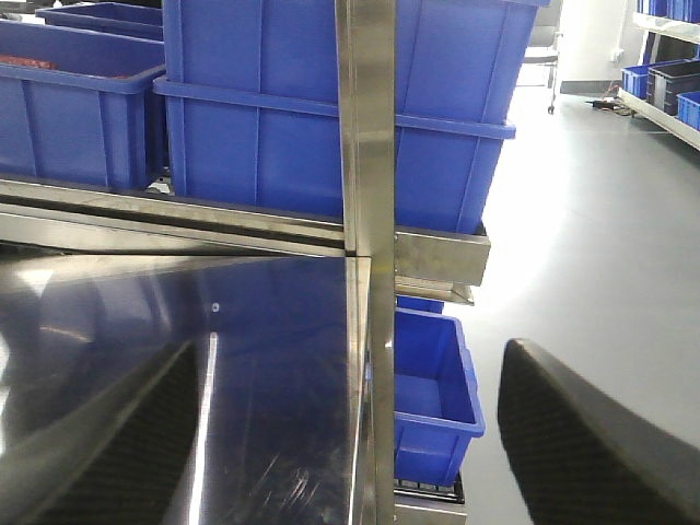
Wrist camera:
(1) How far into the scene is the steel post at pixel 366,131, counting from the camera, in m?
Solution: 0.635 metres.
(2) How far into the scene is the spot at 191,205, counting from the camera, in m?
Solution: 0.758 metres.
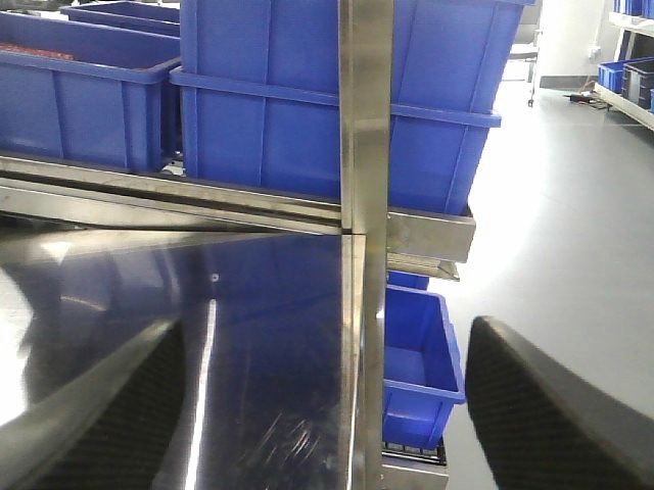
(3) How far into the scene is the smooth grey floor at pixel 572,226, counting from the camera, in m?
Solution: 2.705 metres.
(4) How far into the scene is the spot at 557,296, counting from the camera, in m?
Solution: 2.142 metres.
